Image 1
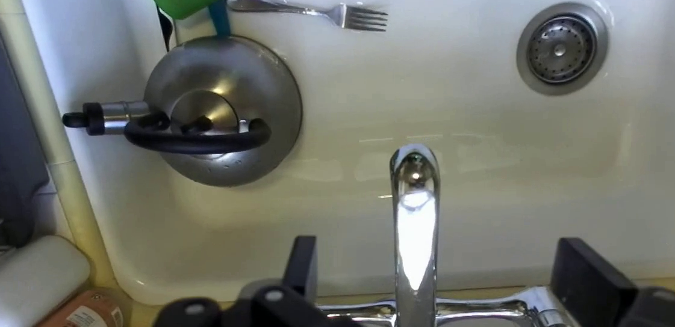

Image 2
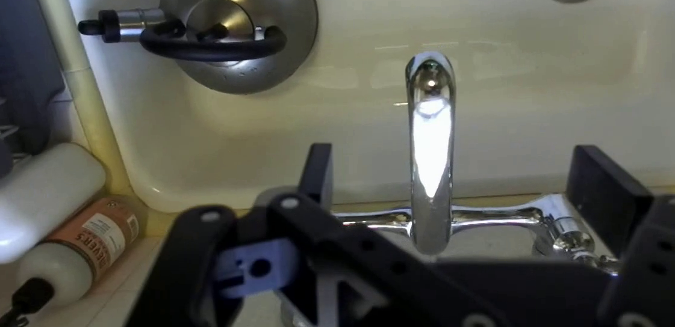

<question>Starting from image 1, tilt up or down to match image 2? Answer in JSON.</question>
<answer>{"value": "down"}</answer>
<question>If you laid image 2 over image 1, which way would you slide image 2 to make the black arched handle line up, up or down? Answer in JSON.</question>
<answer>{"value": "down"}</answer>
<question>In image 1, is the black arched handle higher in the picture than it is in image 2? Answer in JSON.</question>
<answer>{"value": "no"}</answer>
